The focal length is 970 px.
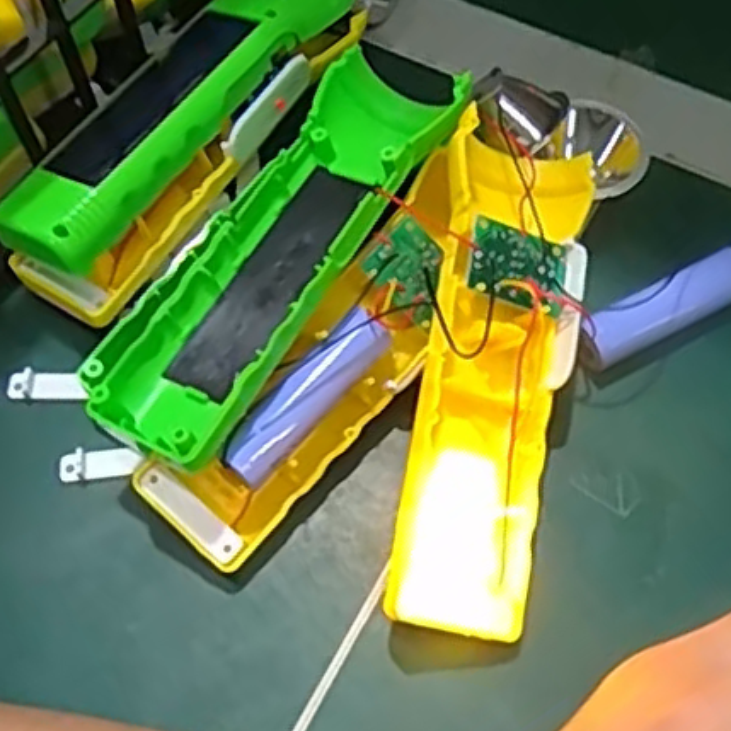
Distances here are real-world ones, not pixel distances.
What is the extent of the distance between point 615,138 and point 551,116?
2.5cm

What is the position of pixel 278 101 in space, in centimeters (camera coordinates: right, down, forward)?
(-3.2, -9.8, 35.7)

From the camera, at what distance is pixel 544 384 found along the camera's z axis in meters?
0.30

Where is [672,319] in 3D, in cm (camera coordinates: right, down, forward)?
(10.5, -1.6, 32.9)

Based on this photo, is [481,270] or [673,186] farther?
[673,186]

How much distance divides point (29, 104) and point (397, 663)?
0.804ft

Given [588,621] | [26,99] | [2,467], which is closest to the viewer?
[588,621]

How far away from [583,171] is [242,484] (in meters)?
0.16

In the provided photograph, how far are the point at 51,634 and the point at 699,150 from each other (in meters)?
0.29

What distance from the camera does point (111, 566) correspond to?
0.31 metres

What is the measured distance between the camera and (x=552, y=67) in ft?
1.30

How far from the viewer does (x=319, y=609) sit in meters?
0.30

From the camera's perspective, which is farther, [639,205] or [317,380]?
[639,205]

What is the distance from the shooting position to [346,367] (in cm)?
30.2

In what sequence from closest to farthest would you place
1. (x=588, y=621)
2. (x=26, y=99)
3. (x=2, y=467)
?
(x=588, y=621) → (x=2, y=467) → (x=26, y=99)

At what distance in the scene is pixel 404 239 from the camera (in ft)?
1.06

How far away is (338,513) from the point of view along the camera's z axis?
31.5cm

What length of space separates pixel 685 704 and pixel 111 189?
22.5 cm

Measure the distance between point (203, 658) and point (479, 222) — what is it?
6.18 inches

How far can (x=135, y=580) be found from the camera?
30.7cm

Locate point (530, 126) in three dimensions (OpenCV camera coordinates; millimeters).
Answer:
(59, -86, 345)

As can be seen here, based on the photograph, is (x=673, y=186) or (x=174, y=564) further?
(x=673, y=186)

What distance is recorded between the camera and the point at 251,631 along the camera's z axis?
29.7cm
